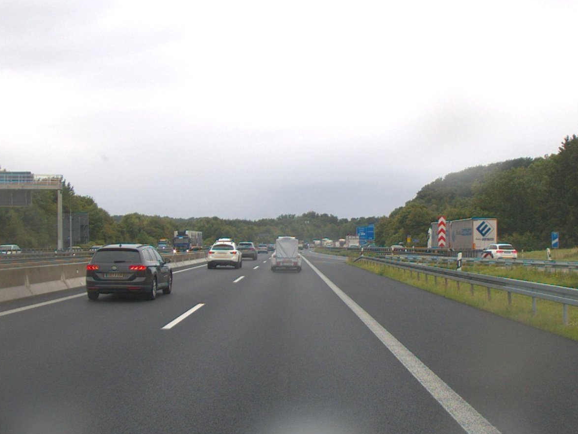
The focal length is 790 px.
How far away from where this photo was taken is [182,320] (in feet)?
52.0

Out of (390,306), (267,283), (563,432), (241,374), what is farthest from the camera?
(267,283)

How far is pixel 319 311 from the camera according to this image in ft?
59.2

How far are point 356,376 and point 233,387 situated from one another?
1.61 metres

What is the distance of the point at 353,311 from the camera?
60.1ft

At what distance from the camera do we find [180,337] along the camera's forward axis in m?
13.0

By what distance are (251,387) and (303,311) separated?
9.74m

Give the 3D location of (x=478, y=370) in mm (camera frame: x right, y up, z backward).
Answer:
(2383, -1831, -9864)

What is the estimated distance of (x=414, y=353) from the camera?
11.3 metres

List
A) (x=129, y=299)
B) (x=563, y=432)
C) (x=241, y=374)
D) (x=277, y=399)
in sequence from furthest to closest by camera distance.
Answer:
(x=129, y=299) > (x=241, y=374) > (x=277, y=399) > (x=563, y=432)

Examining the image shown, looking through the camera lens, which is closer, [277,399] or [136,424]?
[136,424]

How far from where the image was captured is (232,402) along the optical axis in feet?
25.5

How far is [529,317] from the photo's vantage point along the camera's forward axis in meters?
16.6

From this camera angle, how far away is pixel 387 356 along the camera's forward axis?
36.2 ft

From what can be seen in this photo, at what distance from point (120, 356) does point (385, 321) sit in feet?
22.4

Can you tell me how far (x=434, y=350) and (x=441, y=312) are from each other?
266 inches

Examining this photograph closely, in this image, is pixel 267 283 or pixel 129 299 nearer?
pixel 129 299

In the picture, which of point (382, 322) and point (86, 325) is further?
point (382, 322)

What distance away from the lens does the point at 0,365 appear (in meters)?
9.89

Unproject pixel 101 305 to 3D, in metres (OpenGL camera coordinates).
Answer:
(-4.64, -2.08, -19.59)

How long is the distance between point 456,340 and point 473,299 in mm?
8814

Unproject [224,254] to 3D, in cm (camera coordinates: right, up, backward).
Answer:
(-392, -217, -4825)

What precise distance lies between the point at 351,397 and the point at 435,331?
21.6ft
